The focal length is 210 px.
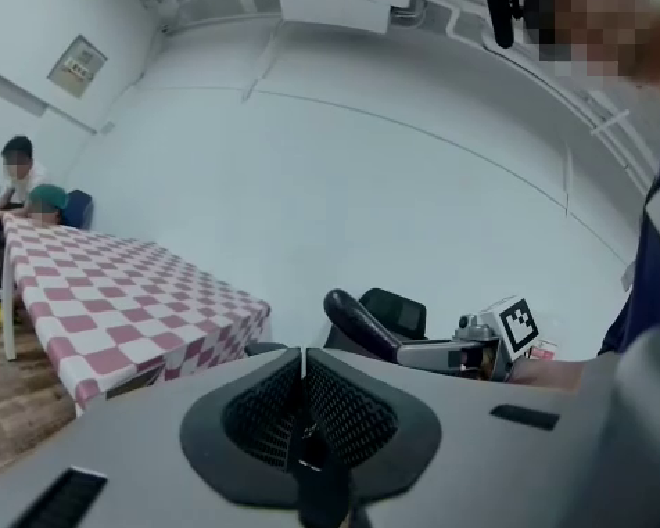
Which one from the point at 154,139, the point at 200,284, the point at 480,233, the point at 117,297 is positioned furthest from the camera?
the point at 154,139

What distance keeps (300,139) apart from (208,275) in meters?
1.059

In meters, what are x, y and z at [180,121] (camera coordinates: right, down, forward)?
(-1.236, -1.198, 1.247)

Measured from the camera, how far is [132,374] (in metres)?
0.295

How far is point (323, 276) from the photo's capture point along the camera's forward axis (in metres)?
1.179

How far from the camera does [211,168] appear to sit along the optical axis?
1.220m

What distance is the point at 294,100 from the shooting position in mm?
1213

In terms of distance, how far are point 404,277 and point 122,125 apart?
3.009 meters

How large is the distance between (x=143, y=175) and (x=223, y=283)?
49.27 inches

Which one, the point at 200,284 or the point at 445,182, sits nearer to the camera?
the point at 200,284

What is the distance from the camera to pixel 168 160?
48.75 inches

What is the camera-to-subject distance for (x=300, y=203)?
1190 mm

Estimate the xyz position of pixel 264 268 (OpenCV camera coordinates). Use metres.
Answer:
(-0.387, 0.029, 1.193)

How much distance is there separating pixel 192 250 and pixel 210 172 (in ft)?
1.843

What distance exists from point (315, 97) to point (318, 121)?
0.225 metres

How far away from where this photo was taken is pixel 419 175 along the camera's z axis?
3.835 feet

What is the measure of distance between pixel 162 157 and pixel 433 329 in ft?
7.559

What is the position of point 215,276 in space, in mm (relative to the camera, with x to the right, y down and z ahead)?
(-719, 91, 1205)

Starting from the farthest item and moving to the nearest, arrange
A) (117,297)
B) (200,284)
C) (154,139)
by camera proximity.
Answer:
(154,139), (200,284), (117,297)

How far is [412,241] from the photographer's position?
1164 millimetres

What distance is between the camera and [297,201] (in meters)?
1.191

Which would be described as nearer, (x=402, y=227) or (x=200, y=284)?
(x=200, y=284)

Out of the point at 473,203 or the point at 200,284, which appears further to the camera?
the point at 473,203
